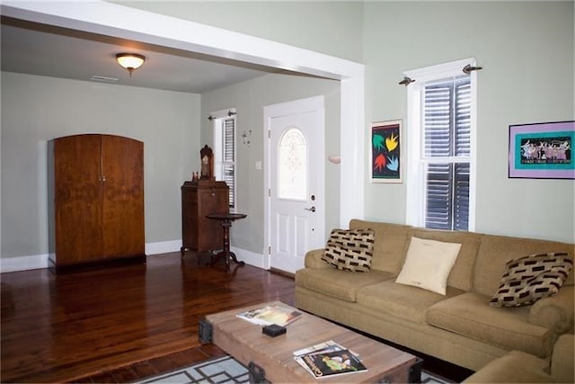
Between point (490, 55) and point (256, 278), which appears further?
point (256, 278)

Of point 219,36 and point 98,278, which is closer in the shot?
point 219,36

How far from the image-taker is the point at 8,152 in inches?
230

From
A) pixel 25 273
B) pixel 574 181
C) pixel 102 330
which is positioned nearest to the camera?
pixel 574 181

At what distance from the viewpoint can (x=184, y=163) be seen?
24.2 ft

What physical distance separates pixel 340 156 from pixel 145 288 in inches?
103

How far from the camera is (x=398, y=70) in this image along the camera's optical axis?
4273 millimetres

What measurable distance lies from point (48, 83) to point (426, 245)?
17.6 feet

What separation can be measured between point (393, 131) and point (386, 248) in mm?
1143

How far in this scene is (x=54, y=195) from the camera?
18.7 feet

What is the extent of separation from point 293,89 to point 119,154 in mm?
2573

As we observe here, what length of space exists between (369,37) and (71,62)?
3406 millimetres

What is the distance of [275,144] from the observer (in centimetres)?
582

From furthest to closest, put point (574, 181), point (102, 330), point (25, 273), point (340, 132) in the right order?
point (25, 273) > point (340, 132) > point (102, 330) > point (574, 181)

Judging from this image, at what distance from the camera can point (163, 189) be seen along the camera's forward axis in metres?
7.19

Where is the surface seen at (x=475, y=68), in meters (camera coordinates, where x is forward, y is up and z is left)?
(3.61, 0.99, -1.52)

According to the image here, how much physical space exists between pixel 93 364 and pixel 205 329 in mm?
897

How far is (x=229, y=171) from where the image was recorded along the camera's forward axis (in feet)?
22.8

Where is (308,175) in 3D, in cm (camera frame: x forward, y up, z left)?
(534, 19, -25)

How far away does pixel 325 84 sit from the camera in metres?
5.04

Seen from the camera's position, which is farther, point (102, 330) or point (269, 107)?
point (269, 107)

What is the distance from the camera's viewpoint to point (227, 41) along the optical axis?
3.51 metres

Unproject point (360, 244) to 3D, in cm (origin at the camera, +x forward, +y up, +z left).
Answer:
(401, -47, -66)
